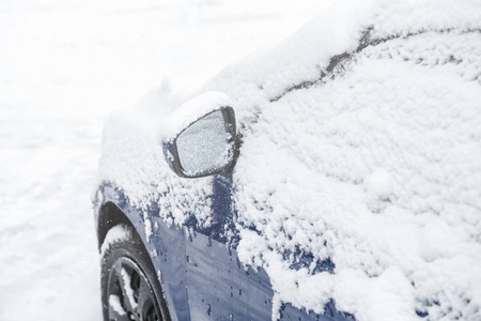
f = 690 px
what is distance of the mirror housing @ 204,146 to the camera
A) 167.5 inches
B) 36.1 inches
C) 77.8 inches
C)
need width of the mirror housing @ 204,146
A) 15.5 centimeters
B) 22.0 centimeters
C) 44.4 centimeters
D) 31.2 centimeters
B)
